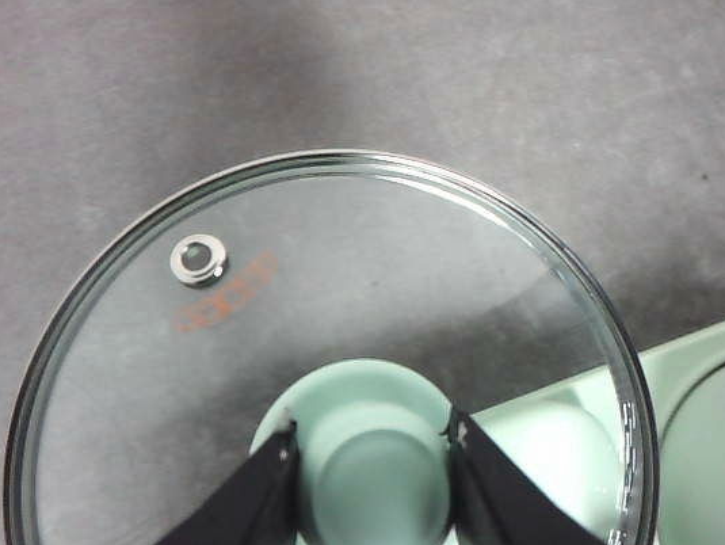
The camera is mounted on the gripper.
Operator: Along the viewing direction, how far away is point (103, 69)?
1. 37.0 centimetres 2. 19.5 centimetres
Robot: 1
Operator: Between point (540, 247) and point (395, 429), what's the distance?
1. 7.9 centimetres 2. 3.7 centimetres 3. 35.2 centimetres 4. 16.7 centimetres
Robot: 1
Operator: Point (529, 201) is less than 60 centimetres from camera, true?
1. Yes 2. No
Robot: 1
